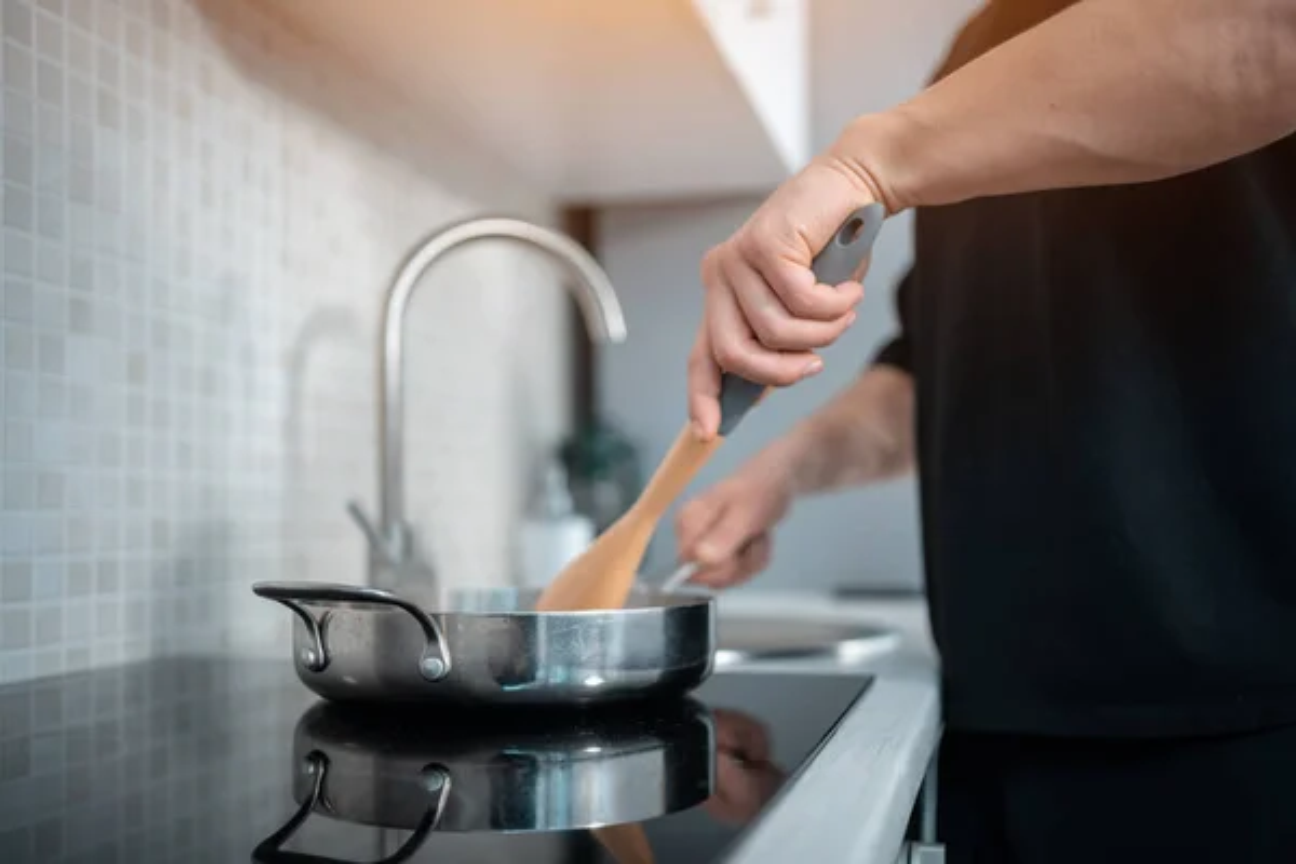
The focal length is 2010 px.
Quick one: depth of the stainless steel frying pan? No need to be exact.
Roughly 954 millimetres

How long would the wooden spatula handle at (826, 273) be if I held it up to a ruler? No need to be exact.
Roughly 134 millimetres

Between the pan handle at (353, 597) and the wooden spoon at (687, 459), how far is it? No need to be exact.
Roughly 214 millimetres

